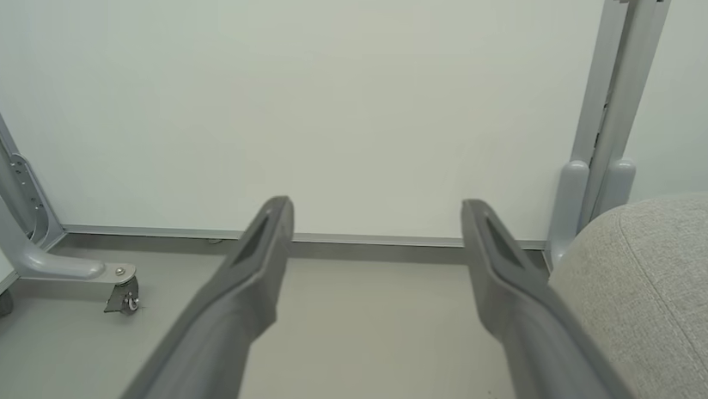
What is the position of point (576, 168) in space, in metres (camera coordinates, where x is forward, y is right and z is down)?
(0.622, 0.332, -0.046)

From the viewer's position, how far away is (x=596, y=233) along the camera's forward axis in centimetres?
39.0

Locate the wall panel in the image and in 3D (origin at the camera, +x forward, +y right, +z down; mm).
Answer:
(327, 38), at (578, -36, -225)

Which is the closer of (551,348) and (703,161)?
(551,348)

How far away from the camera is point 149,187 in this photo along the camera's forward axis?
76.2 centimetres

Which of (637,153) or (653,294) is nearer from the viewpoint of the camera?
(653,294)

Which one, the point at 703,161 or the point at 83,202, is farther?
the point at 83,202

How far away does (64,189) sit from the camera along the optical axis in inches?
31.27

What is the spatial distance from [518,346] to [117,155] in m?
0.801

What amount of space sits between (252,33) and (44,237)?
60.3 cm

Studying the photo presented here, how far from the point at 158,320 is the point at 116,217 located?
0.741 ft

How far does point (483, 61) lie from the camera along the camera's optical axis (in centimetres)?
56.7

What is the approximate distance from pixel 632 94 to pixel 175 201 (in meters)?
0.757

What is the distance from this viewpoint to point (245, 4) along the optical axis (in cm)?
56.6

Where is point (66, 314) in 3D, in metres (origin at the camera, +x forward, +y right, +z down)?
(0.757, -0.509, 0.203)

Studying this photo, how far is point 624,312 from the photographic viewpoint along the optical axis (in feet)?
1.034

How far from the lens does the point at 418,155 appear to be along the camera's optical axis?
0.658m

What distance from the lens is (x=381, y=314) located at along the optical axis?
0.712 metres
